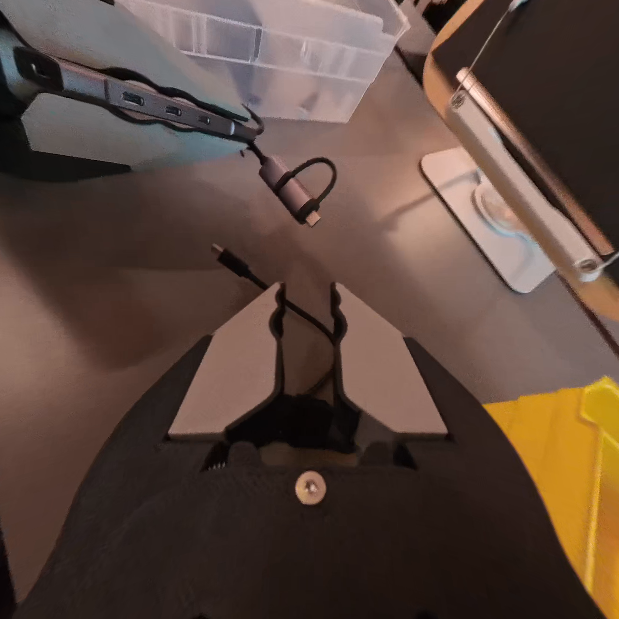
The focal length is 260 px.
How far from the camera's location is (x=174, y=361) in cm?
17.6

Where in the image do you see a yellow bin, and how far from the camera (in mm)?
(552,469), 138 mm

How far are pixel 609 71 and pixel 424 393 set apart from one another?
327mm

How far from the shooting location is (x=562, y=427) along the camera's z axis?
0.15 metres

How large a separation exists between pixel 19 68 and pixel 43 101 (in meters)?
0.05

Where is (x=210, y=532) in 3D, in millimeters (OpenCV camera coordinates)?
(-17, 38, 44)

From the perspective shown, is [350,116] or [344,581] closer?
[344,581]

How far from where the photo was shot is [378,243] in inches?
10.94

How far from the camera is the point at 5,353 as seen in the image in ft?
0.49

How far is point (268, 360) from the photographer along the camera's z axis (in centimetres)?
8.4

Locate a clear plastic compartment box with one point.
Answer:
[284,50]

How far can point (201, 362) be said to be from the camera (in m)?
0.08

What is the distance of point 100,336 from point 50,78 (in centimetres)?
13.6

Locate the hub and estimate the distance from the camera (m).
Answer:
(161, 107), 0.109 m

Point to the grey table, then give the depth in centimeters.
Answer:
(100, 268), 18.1 centimeters

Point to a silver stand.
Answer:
(475, 207)

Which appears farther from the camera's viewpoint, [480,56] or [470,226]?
[470,226]

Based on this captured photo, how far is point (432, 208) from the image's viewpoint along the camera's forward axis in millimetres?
331

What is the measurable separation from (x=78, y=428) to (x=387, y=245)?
11.39 inches

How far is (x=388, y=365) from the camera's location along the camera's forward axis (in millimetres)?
83

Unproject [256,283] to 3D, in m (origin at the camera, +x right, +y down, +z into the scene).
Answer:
(-0.043, -0.021, 0.210)

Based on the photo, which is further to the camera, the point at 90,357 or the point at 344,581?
the point at 90,357
